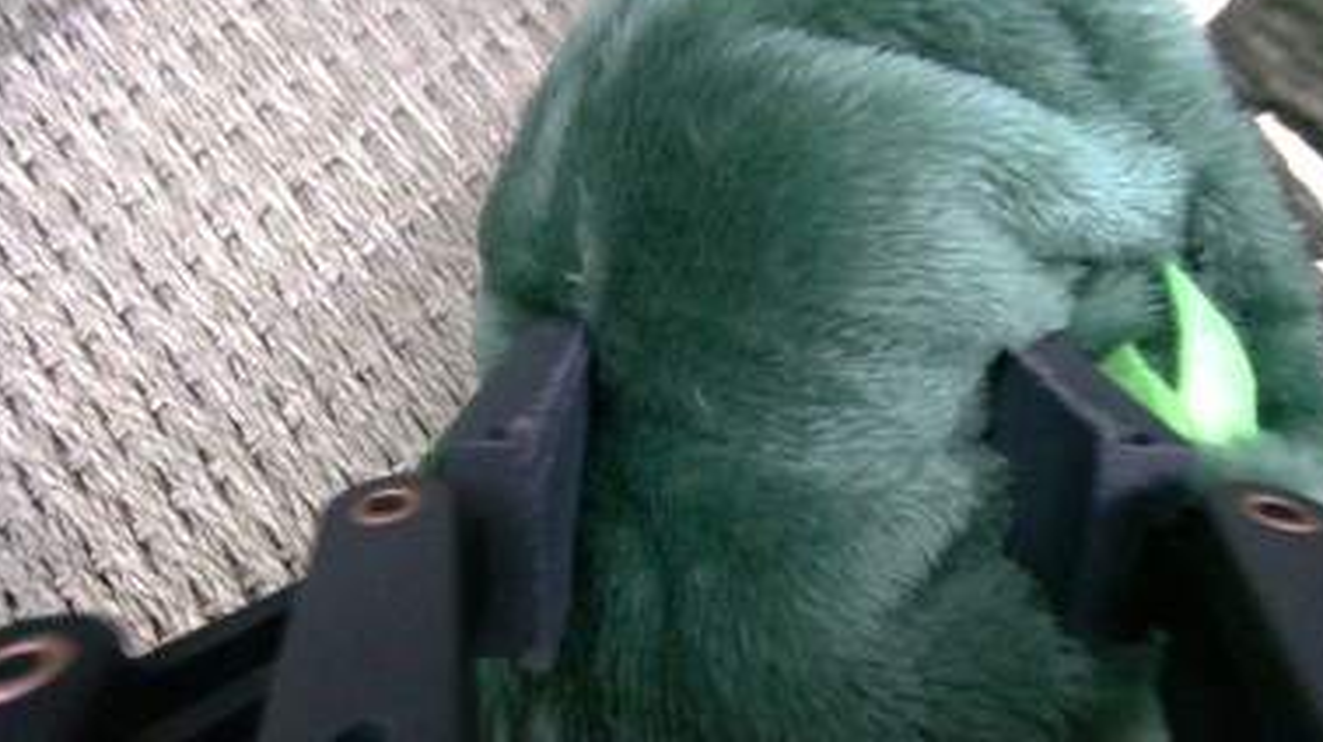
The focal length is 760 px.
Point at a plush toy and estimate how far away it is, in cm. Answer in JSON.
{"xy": [848, 201], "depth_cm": 8.4}
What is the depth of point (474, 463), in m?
0.070
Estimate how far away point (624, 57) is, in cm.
9.5
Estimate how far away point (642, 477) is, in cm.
9.1
